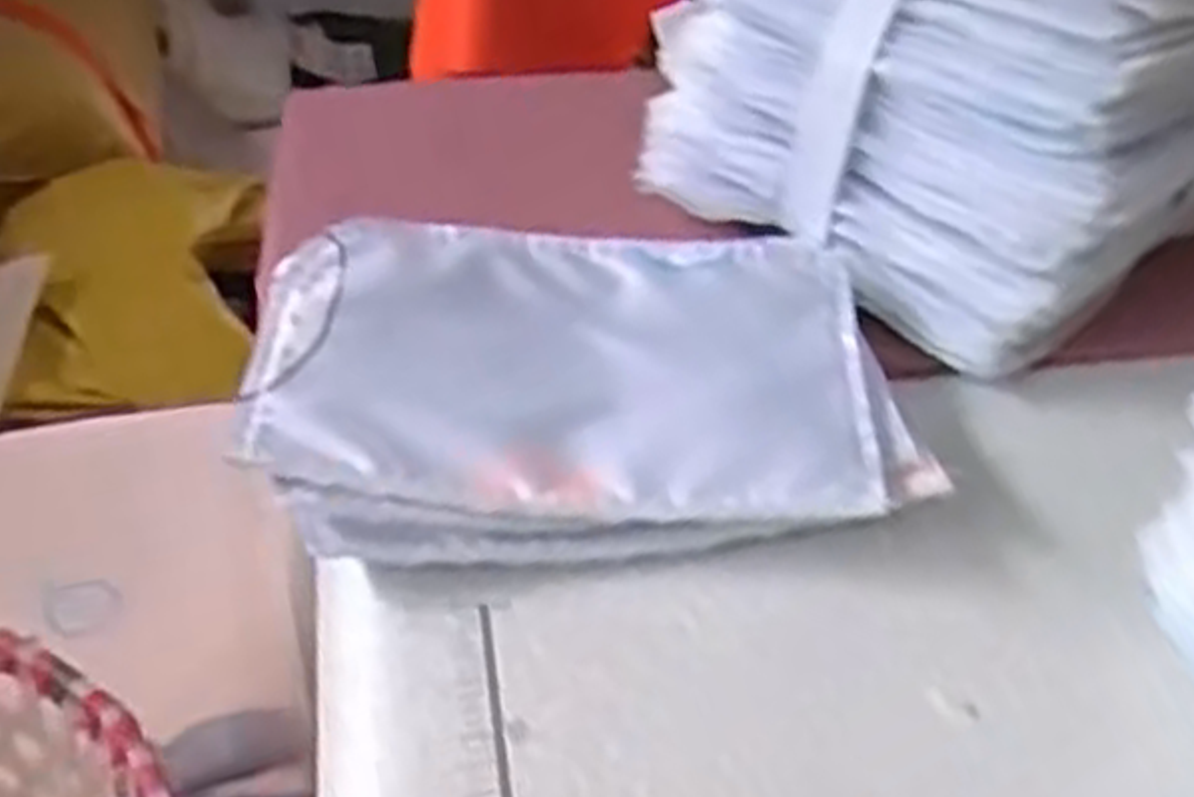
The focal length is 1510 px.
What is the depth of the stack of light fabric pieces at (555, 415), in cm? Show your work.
Opposite edges: (241, 451), (928, 451)
Physical size: about 24.0 cm
Size in the image = 928 - 241 = 687 px
Depth = focal length * physical size / size in the image = 1510 * 24.0 / 687 = 52.8 cm
